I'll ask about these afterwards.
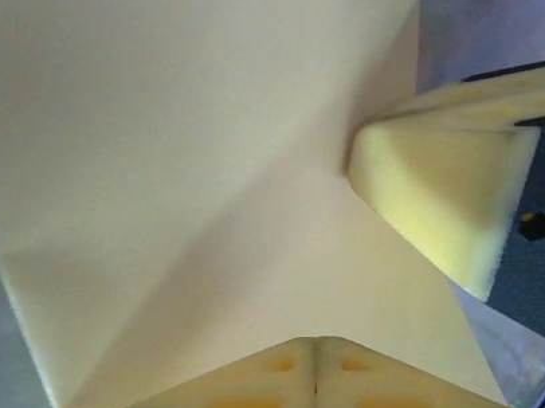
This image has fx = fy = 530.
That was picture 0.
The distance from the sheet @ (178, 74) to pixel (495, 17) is 10.9cm.
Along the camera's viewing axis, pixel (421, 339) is 18.5cm out.
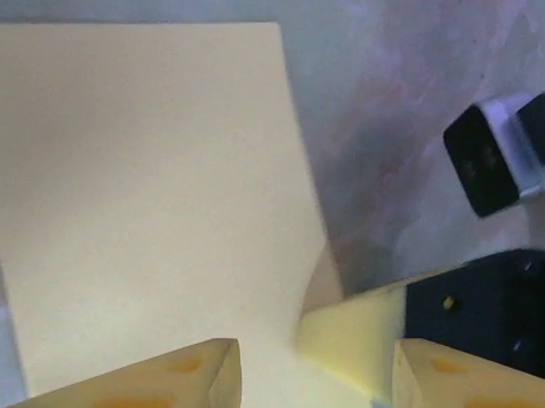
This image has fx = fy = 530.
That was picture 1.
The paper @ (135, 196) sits 15.3cm from the camera.
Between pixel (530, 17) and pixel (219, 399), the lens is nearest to pixel (219, 399).
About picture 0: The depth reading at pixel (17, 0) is 6.4cm.
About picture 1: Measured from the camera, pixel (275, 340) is 19.0cm away.
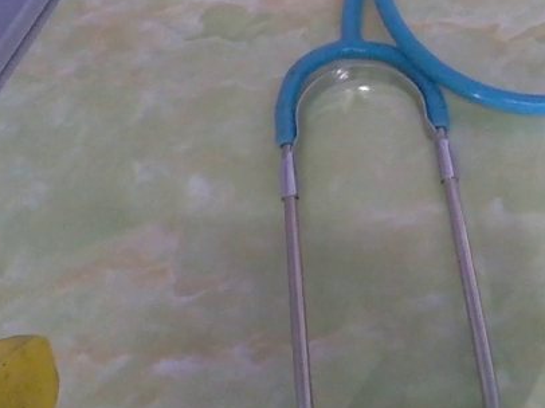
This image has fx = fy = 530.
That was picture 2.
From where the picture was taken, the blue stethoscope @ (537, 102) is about 18.9cm away.
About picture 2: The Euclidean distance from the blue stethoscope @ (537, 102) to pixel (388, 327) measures 10.2cm.
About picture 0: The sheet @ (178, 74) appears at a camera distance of 8.3cm.
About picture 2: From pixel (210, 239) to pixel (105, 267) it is 4.3cm.
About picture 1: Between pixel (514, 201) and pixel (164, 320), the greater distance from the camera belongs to pixel (514, 201).
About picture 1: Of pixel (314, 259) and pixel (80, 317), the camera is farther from pixel (314, 259).
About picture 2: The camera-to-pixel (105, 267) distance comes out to 21.2cm.
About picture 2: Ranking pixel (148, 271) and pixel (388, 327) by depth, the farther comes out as pixel (148, 271).
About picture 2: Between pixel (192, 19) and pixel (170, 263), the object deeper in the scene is pixel (192, 19).
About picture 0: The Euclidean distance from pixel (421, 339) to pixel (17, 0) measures 16.3cm.
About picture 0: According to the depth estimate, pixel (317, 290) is 13.0cm from the camera.
